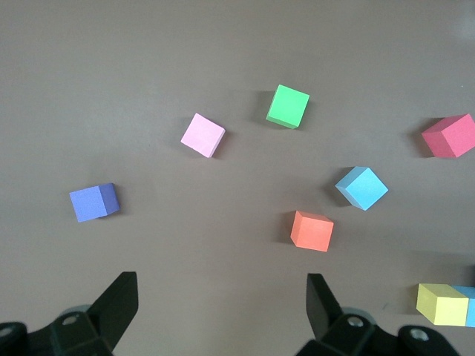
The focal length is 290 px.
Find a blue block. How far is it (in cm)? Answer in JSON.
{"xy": [360, 185], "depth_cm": 54.6}
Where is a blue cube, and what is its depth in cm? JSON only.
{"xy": [96, 202], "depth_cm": 55.4}
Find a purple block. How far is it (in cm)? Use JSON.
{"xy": [203, 135], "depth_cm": 53.9}
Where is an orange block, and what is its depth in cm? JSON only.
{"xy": [312, 229], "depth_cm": 55.5}
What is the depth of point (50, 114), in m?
0.593
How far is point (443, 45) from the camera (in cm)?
57.8
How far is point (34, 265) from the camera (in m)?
0.627
